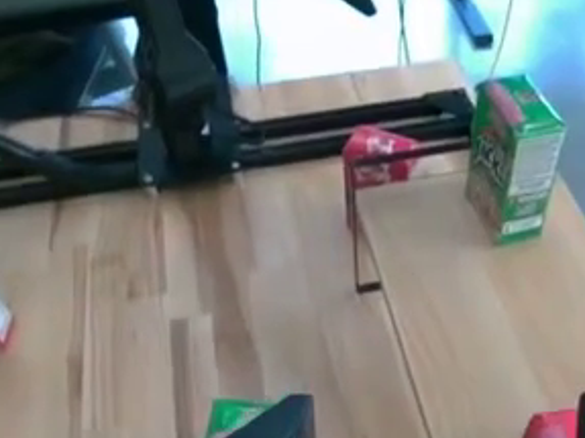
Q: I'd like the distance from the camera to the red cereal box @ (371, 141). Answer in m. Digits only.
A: 0.698
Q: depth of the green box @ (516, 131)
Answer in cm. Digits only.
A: 48.6
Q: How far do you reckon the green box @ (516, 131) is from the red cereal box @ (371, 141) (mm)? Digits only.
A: 245
